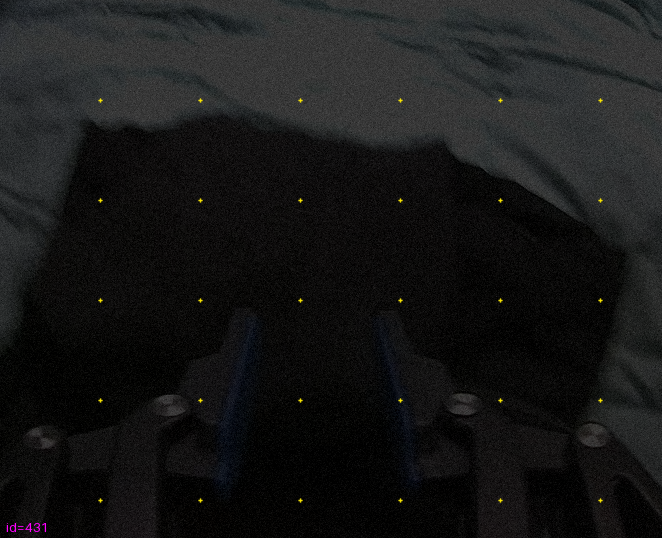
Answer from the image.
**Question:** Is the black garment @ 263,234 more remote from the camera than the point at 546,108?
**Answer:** no

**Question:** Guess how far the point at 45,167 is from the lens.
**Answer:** roughly 412 mm

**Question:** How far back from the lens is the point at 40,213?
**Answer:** roughly 395 mm

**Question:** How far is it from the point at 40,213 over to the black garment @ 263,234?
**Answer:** roughly 302 mm

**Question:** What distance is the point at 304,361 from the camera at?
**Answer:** roughly 238 mm

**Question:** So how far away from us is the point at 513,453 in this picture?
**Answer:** roughly 69 mm

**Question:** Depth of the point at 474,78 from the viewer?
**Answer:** roughly 389 mm

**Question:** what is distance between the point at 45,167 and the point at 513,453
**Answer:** roughly 511 mm

